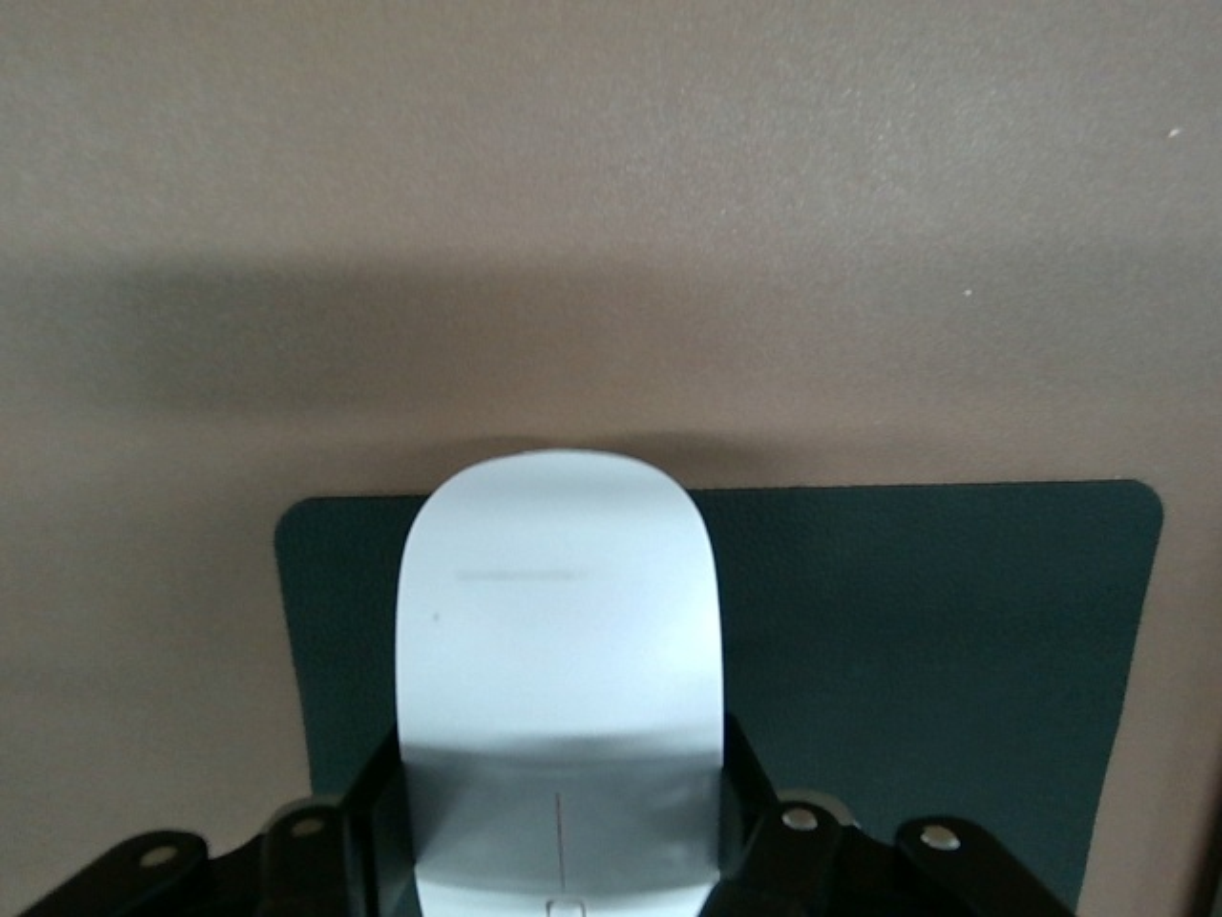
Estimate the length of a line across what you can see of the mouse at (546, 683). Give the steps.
Actual size ≈ 6.2 cm
Opposite edges: (396, 683), (722, 683)
Size in the image = 722 - 396 = 326 px
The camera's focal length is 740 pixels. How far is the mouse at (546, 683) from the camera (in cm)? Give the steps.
Distance = focal length × actual size / size in the image = 740 × 6.2 / 326 = 14.1 cm
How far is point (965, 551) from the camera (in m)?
0.176
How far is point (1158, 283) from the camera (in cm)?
15.9
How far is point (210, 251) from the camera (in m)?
0.148
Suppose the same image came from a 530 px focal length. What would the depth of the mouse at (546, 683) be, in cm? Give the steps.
Distance = focal length × actual size / size in the image = 530 × 6.2 / 326 = 10.1 cm
